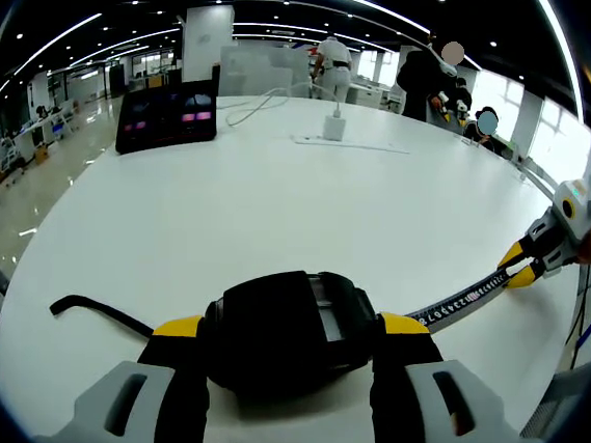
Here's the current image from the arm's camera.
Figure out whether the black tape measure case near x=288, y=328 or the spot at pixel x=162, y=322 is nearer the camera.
It looks like the black tape measure case near x=288, y=328 is nearer.
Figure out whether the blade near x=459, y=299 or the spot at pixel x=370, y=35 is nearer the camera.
It looks like the blade near x=459, y=299 is nearer.
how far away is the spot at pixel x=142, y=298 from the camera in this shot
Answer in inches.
That's 6in.
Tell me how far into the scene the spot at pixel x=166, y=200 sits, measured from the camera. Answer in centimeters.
24cm from the camera.
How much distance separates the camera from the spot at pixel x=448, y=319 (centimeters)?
Somewhere near 15cm.
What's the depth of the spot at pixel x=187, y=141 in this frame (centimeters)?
The depth is 38cm.
